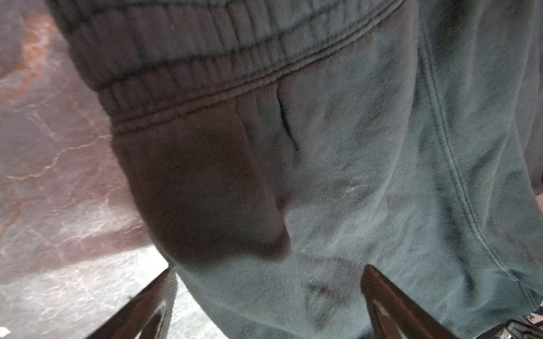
camera-to-pixel column 484, row 127 distance (inches) = 5.2
camera-to-pixel column 446, row 234 distance (inches) = 6.7
camera-to-pixel column 53, row 72 distance (inches) = 3.1
camera-to-pixel column 365, row 242 distance (inches) = 5.8
camera-to-pixel column 345, row 224 distance (inches) = 5.0
